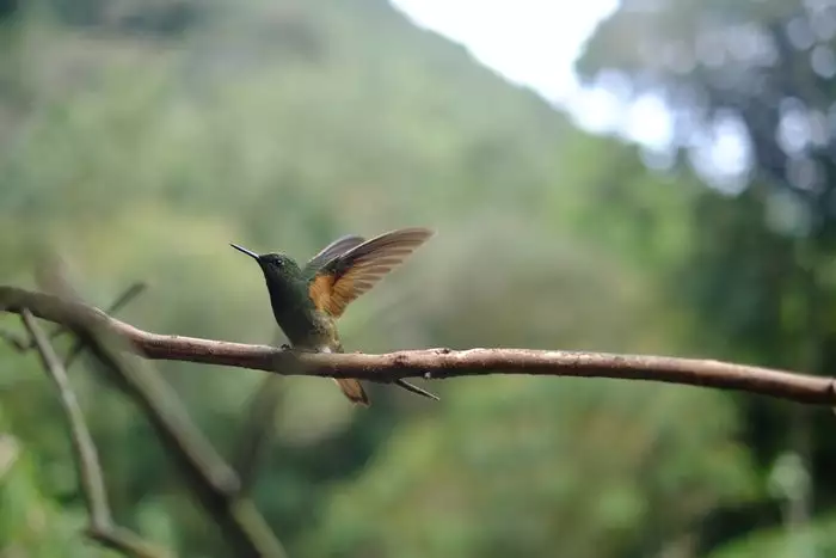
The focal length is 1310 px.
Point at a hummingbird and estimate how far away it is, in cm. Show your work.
Pixel: (333, 290)
Endpoints: (286, 333), (426, 228)
Size in the image = sqrt((426 - 286)^2 + (333 - 228)^2) = 175 px
Physical size: about 8.2 cm
Distance = focal length * physical size / size in the image = 1310 * 8.2 / 175 = 61.4 cm
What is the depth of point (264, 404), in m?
0.705
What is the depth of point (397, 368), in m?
0.485
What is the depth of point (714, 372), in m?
0.465
